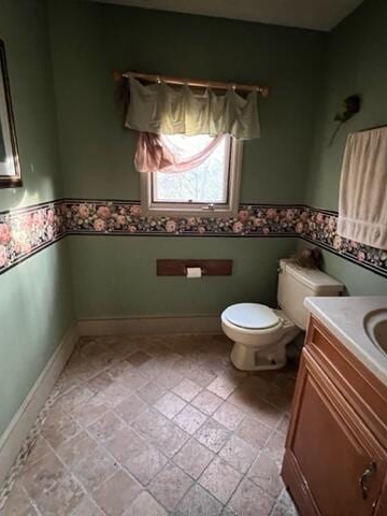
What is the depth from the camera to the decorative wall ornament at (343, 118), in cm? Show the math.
Opposite edges: (361, 102), (328, 142)
Real size across the line of sight: about 30.9 cm
Size in the image = sqrt((361 - 328)^2 + (142 - 102)^2) = 52 px
Focal length: about 280 px
Depth = focal length * real size / size in the image = 280 * 30.9 / 52 = 166.4 cm
